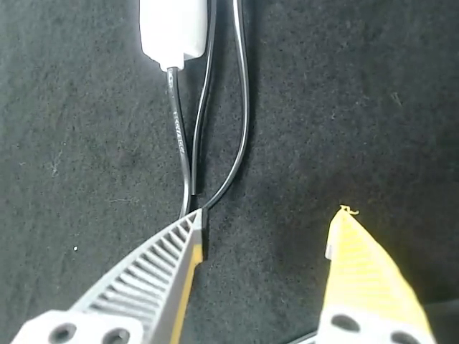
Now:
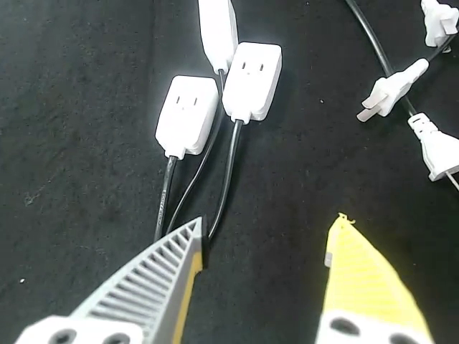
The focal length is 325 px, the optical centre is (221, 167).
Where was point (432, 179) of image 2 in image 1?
out of view
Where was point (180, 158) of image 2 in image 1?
[181, 67]
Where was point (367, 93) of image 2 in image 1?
out of view
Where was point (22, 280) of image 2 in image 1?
[75, 248]
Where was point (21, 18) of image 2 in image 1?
out of view
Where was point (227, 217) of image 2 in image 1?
[258, 119]
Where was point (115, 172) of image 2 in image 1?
[121, 111]
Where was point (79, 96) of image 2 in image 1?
[59, 41]
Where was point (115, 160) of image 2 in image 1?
[116, 98]
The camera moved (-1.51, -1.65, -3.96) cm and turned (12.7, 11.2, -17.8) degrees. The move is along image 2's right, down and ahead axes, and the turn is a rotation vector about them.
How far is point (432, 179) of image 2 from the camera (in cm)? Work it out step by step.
Same point in image 1: out of view, so can't triangulate
Estimated depth ≈ 17.7 cm
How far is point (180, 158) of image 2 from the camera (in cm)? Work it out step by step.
Same point in image 1: (181, 67)
Lens distortion: small
Without the rotation = (181, 67) rotated by (-12.7, -11.2, 17.8) degrees = (140, 122)
Parallax in x = 140 - 180 = -40 px
Pixels from centre = 140 - 221 = -81 px
Depth = (focal length * move right - pixels from centre * move ahead) / parallax = (325 * (-1.51) - (-81) * (-3.96)) / (-40) = (-490.75 - 320.76) / (-40) = -811.51 / (-40) = 20.3 cm
